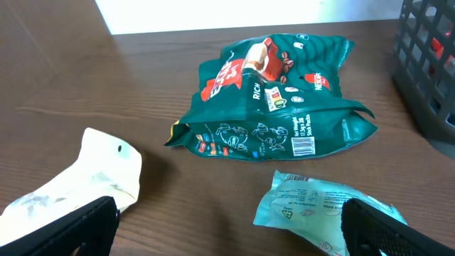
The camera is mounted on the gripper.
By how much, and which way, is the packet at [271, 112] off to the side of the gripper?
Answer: I'd say 4.2 centimeters to the right.
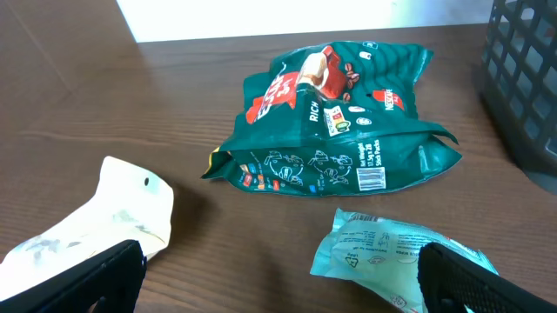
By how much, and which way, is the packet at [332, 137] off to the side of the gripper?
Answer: I'd say 4.3 centimeters to the right.
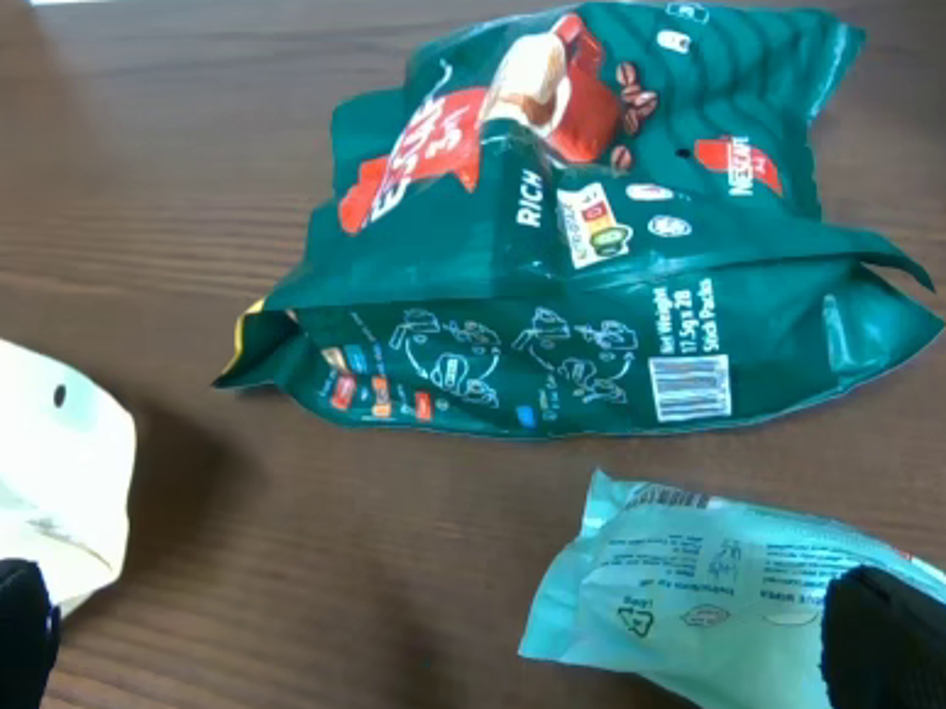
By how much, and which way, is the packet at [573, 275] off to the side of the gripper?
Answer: I'd say 4.1 centimeters to the right.
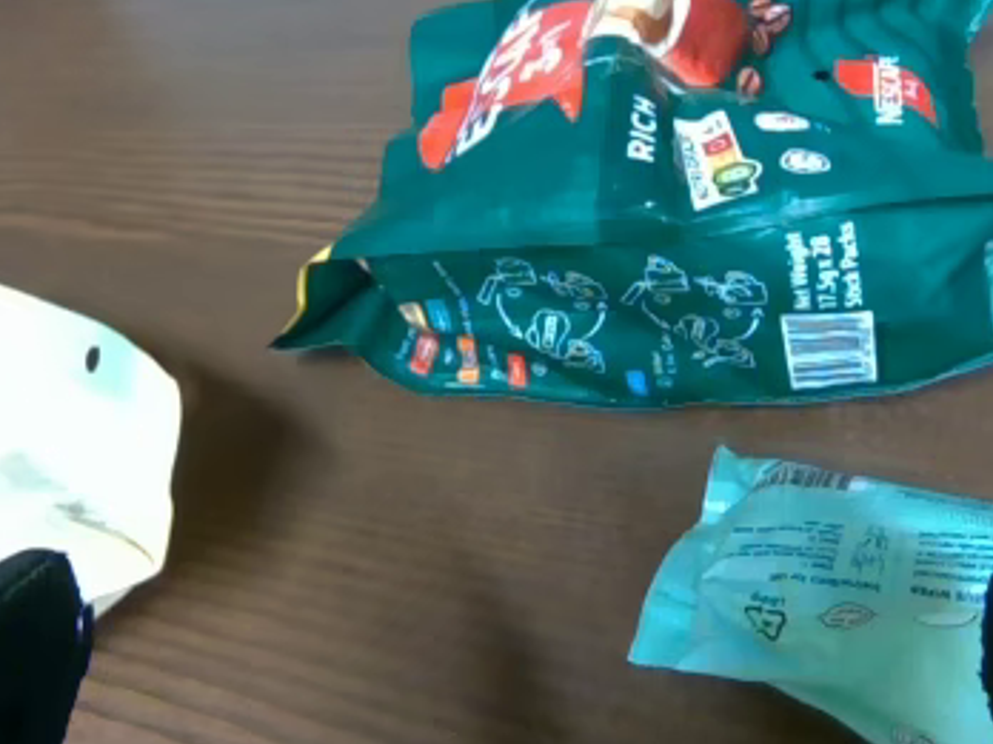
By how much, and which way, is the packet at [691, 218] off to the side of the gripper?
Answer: I'd say 4.1 centimeters to the right.
